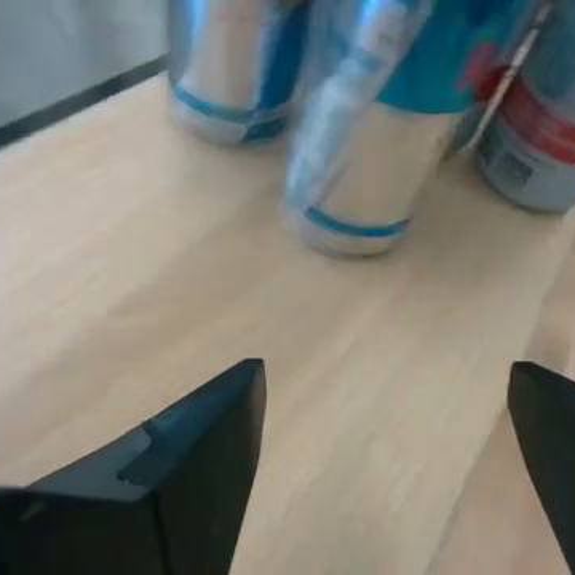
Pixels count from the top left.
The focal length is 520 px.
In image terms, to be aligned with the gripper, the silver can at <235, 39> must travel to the right.
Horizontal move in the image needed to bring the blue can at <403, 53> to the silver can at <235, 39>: left.
